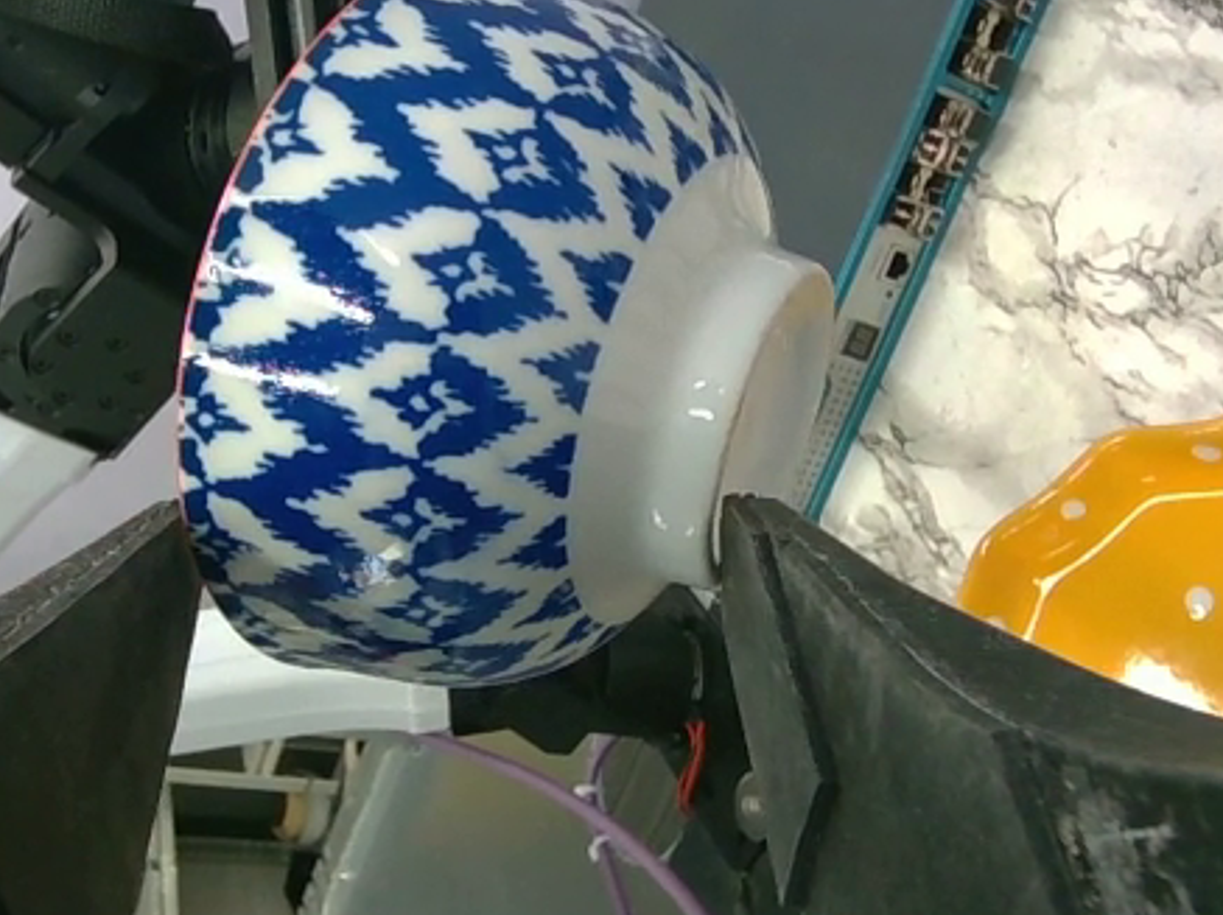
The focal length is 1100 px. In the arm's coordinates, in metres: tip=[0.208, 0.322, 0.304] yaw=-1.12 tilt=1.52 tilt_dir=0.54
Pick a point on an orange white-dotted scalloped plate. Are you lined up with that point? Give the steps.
Orange white-dotted scalloped plate: pixel (1204, 563)
Going straight down, the gripper lands at: (463, 526)
Gap right in the image ≈ -0.031 m (measured in the arm's xy plane; from this camera angle, the point appears right of the landing spot)
Gap up in the image ≈ 0.056 m (measured in the arm's xy plane; from this camera angle, the point appears below the landing spot)
Image right, in the arm's axes = (cos(yaw), sin(yaw)) = (cos(-1.12), sin(-1.12)) = (0.436, -0.900)
Image up, in the arm's axes = (-sin(yaw), cos(yaw)) = (0.900, 0.436)
Move = gap right × image right + gap up × image up = -0.031 × (0.436, -0.900) + 0.056 × (0.900, 0.436) = (0.037, 0.052) m
New position = tip + move = (0.208, 0.322) + (0.037, 0.052) = (0.245, 0.374) m
Distance to move = √(0.037² + 0.052²) = 0.064 m
Lined up (within 0.02 m)? 0.064 ≥ 0.02, so no
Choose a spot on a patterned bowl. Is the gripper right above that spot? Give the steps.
Patterned bowl: pixel (502, 320)
Going straight down, the gripper lands at: (463, 526)
Gap right in the image ≈ 0.034 m
Gap up in the image ≈ 0.008 m
Image right, in the arm's axes = (cos(yaw), sin(yaw)) = (cos(-1.12), sin(-1.12)) = (0.436, -0.900)
Image up, in the arm's axes = (-sin(yaw), cos(yaw)) = (0.900, 0.436)
Move = gap right × image right + gap up × image up = 0.034 × (0.436, -0.900) + 0.008 × (0.900, 0.436) = (0.022, -0.027) m
New position = tip + move = (0.208, 0.322) + (0.022, -0.027) = (0.230, 0.295) m
Distance to move = √(0.022² + (-0.027)²) = 0.035 m
Lined up (within 0.02 m)? 0.035 ≥ 0.02, so no
